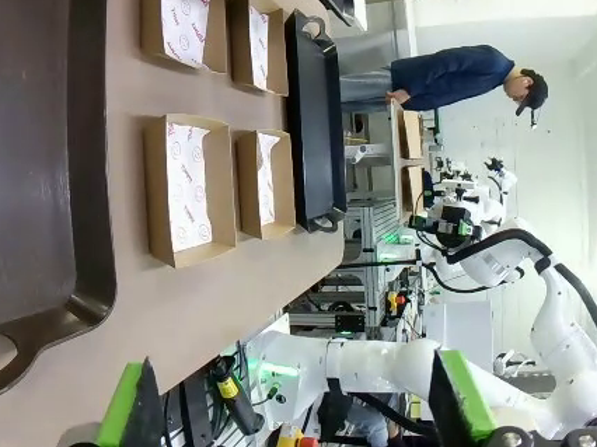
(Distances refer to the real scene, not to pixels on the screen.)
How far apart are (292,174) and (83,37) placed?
1.655ft

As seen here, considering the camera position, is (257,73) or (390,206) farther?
(390,206)

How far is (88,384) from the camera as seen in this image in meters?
0.376

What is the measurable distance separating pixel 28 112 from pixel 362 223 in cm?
240.7

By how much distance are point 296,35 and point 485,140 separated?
4208 mm

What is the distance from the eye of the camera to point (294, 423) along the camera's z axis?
1.098m

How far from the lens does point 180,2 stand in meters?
0.515

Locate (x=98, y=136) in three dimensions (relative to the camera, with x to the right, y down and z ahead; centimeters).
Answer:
(-15.3, -6.5, 36.5)

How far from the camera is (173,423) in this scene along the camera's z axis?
72.7cm

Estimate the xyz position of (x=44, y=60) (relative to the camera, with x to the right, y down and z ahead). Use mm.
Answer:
(-190, -119, 331)

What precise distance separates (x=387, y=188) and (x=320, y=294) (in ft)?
2.342

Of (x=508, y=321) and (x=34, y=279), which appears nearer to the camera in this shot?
(x=34, y=279)

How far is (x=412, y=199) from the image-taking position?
102.40 inches

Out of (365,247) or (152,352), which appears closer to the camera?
(152,352)

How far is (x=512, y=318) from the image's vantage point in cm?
391.8

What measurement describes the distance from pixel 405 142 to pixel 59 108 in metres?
2.373

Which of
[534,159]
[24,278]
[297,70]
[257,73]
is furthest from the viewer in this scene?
[534,159]

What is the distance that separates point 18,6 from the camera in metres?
0.301

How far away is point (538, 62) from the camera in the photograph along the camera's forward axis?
4345 mm

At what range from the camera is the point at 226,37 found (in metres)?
0.617

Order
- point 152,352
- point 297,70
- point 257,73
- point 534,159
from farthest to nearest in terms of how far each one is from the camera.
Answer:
point 534,159
point 297,70
point 257,73
point 152,352

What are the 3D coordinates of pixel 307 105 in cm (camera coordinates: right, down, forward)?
(1.6, -21.8, 92.2)

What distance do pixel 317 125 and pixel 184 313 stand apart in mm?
556
